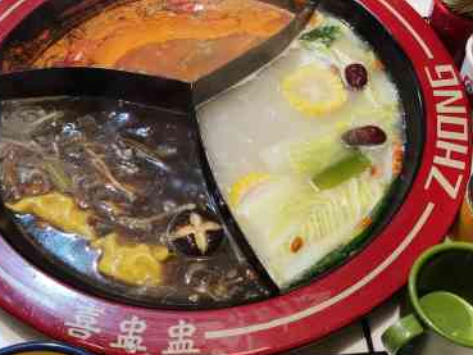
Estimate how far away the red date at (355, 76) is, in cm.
62.1
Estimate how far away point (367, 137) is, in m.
0.54
